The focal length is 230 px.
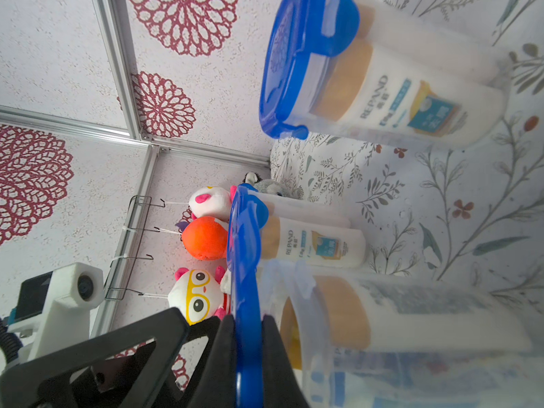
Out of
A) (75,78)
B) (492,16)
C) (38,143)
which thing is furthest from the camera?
(38,143)

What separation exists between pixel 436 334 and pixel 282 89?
0.137 m

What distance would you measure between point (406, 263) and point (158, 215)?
574 mm

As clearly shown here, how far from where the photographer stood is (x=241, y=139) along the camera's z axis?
0.718 m

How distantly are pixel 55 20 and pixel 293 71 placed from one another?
61.1cm

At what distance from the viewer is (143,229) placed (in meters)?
0.551

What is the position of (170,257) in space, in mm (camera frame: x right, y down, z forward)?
(-261, 127, 560)

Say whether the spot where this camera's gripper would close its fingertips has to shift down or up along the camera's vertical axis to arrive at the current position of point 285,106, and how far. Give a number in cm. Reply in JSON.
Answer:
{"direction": "up", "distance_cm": 9.9}

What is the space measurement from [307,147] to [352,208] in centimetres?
19.0

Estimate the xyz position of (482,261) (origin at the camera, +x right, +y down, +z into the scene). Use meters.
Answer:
(0.136, 0.035, 0.165)

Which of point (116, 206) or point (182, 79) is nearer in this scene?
point (182, 79)

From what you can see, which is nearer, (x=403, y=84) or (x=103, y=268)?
(x=403, y=84)

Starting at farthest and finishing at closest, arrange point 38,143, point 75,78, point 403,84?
point 38,143 → point 75,78 → point 403,84

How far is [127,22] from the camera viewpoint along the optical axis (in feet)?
1.401

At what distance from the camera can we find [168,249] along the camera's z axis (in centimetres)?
56.7

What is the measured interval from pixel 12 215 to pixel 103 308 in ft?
1.095

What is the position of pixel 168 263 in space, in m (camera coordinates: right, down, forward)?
(-0.264, 0.139, 0.552)

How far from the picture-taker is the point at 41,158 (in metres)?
0.572

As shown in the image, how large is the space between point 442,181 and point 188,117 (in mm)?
620

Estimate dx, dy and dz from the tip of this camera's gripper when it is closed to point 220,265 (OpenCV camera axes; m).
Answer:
(-0.119, 0.090, 0.450)

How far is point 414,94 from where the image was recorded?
0.141 metres

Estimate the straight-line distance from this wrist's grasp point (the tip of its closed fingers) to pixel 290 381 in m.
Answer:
0.035

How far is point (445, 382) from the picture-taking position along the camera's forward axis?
0.374 feet

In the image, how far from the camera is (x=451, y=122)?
0.510 ft

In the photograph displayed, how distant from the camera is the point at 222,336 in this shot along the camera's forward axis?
0.079 m

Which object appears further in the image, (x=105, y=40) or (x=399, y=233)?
(x=105, y=40)

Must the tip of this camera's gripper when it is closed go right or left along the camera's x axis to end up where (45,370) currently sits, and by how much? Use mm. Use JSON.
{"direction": "left", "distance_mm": 88}
